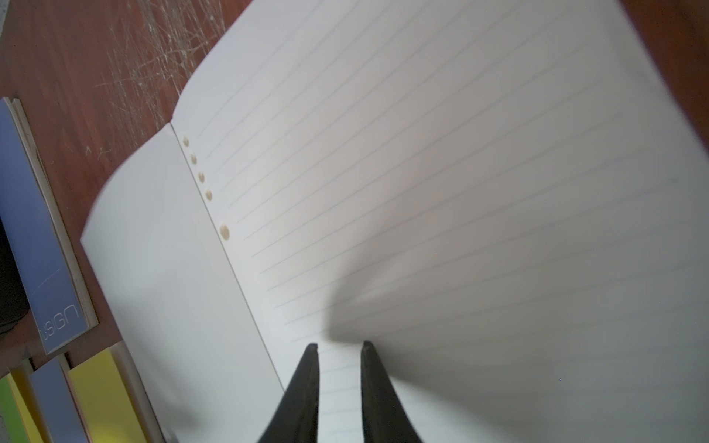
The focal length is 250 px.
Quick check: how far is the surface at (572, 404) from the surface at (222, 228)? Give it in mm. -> From the surface at (572, 404) to the surface at (222, 228) it is 148mm.
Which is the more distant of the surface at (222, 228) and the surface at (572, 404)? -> Between the surface at (222, 228) and the surface at (572, 404), the more distant from the lens is the surface at (222, 228).
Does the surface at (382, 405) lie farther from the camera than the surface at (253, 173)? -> No.
